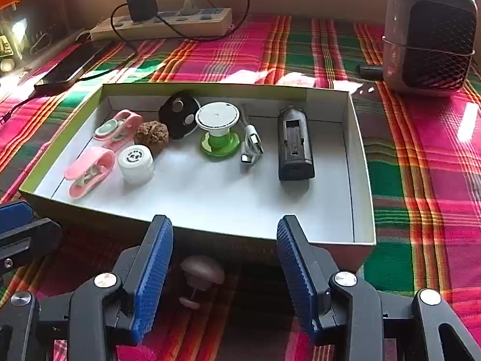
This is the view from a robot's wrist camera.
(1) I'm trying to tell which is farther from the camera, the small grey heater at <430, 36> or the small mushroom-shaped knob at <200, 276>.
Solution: small grey heater
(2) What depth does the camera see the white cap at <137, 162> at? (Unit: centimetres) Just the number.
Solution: 21.4
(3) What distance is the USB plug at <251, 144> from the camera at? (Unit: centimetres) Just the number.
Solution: 22.3
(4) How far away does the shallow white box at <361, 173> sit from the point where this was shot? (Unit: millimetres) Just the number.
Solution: 179
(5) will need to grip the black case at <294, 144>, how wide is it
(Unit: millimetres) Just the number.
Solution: 24
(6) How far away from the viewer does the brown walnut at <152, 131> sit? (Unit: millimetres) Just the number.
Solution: 233
